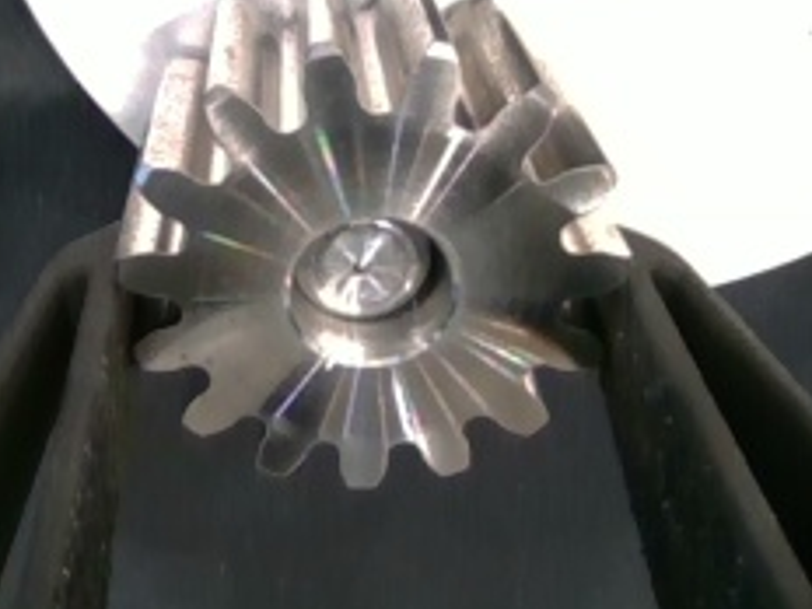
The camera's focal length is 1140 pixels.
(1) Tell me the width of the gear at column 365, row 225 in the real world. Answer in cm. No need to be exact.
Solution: Approx. 5 centimetres.
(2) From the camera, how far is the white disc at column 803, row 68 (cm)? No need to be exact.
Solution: Approx. 13 centimetres.
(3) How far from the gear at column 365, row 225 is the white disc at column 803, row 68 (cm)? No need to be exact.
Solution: Approx. 6 centimetres.
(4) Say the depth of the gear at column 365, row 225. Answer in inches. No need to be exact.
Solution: Approx. 4 inches.
